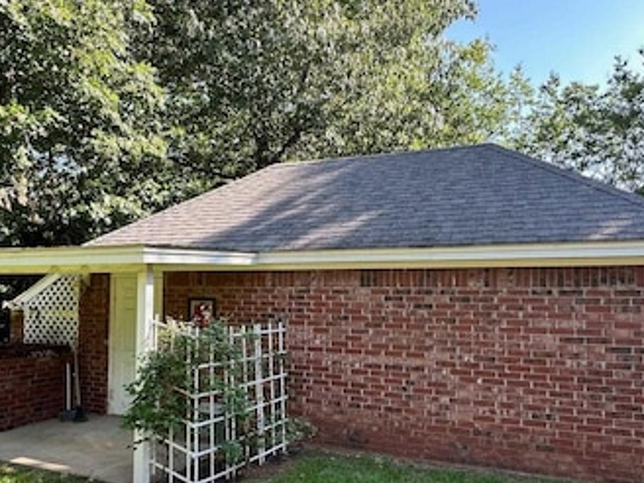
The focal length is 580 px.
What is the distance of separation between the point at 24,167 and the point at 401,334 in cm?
639

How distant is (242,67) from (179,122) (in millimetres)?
1857

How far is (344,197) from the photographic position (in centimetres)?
847

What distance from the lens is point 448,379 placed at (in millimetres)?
6205

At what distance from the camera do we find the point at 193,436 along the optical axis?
5.53 meters

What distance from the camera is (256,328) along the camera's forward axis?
6489mm

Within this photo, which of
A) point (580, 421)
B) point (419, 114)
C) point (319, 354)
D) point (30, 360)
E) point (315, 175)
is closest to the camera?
point (580, 421)

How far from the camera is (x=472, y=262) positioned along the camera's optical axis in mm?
6058

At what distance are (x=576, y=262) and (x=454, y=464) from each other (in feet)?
8.21

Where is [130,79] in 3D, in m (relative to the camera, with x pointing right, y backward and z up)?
(-3.16, -9.91, 2.66)

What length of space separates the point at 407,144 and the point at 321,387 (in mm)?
10468

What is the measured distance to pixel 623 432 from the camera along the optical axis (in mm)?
5406

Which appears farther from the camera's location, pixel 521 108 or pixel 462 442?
pixel 521 108

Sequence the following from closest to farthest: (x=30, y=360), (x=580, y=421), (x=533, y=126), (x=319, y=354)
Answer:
1. (x=580, y=421)
2. (x=319, y=354)
3. (x=30, y=360)
4. (x=533, y=126)

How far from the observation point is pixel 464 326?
20.4 ft

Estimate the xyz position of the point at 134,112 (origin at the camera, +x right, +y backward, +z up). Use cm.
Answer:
(-327, -1042, 222)

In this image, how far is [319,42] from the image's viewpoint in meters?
12.9

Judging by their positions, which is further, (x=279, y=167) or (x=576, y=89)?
(x=576, y=89)

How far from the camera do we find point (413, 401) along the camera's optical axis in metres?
6.37

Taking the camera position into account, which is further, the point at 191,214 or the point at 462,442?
the point at 191,214

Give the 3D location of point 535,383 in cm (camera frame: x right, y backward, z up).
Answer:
(221, -581, -148)

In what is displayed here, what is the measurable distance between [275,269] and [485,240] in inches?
106

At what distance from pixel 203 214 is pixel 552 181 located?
5.08 metres
